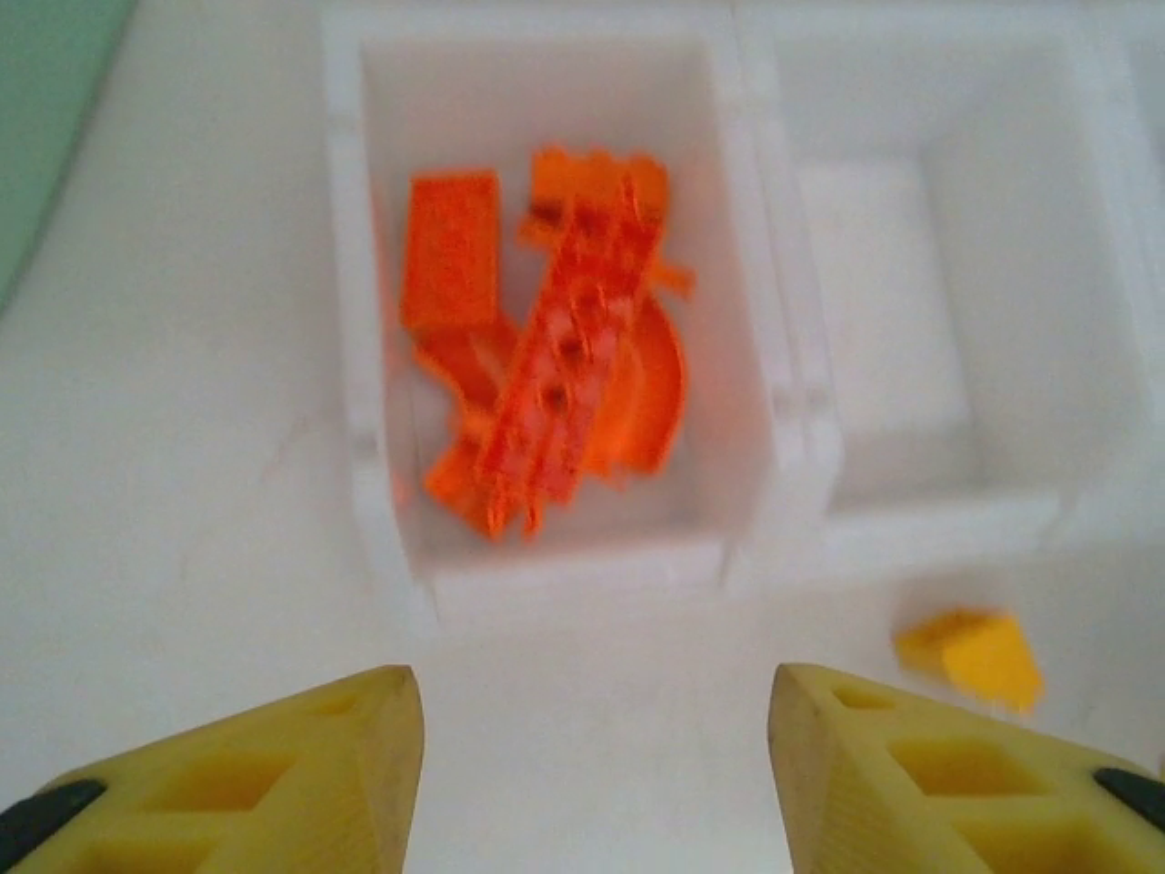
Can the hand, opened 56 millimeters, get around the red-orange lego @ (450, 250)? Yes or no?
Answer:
yes
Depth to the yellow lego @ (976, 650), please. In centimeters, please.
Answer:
approx. 24.3 centimeters
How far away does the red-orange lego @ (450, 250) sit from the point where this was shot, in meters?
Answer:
approx. 0.241 meters
